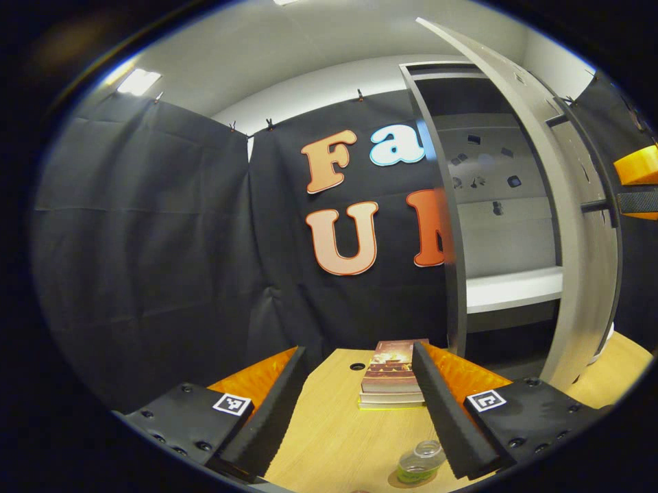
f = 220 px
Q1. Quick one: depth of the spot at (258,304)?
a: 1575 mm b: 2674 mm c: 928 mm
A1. c

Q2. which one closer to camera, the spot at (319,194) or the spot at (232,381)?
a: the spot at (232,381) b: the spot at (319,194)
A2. a

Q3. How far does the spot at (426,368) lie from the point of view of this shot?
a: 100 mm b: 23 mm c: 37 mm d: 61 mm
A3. a

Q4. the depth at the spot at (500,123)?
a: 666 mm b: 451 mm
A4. b

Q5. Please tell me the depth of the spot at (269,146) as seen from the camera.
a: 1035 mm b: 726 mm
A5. a

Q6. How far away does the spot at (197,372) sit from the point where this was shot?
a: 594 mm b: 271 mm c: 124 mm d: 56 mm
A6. a

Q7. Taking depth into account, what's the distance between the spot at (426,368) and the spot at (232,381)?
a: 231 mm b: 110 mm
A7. b

